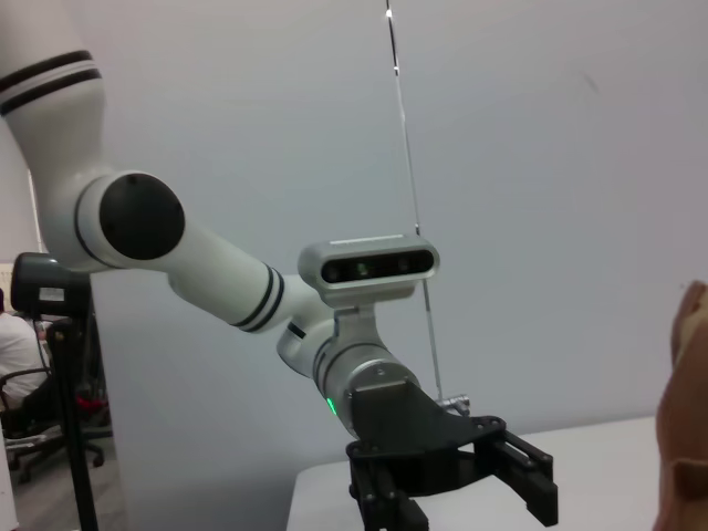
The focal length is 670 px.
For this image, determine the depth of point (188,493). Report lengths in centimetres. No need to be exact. 86
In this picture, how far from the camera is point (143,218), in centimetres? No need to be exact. 45
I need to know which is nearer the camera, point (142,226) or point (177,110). point (142,226)
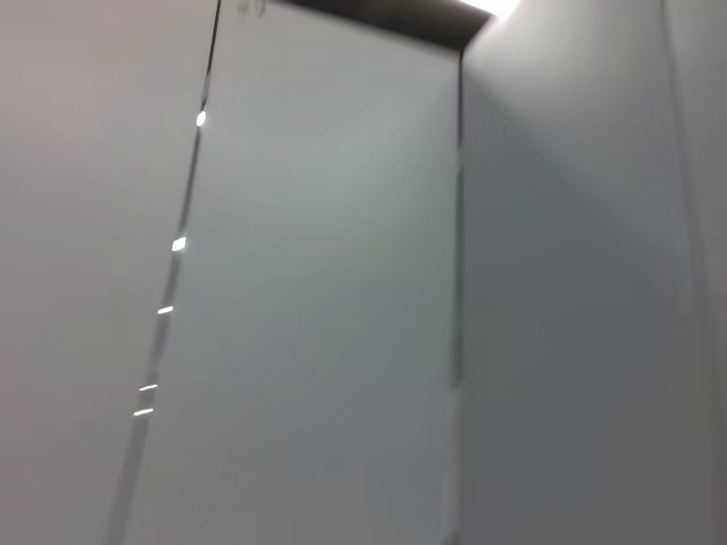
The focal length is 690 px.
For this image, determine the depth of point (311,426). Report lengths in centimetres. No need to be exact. 83
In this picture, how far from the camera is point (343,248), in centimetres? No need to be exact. 89
